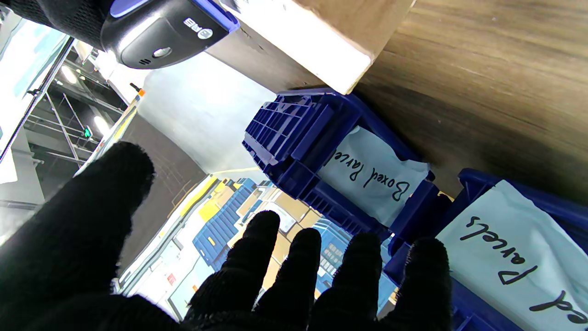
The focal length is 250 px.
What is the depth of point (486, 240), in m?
0.213
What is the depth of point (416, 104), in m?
0.231
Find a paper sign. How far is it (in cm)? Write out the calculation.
Pixel: (517, 260)
Opposite edges: (493, 306), (558, 225)
Size in the image = √((558 - 493)² + (306 - 225)²) = 104 px
Real size ≈ 7.9 cm
Distance = focal length · real size / size in the image = 250 · 7.9 / 104 = 19.0 cm
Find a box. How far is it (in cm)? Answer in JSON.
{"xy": [331, 33], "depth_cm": 13.2}
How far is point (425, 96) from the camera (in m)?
0.212
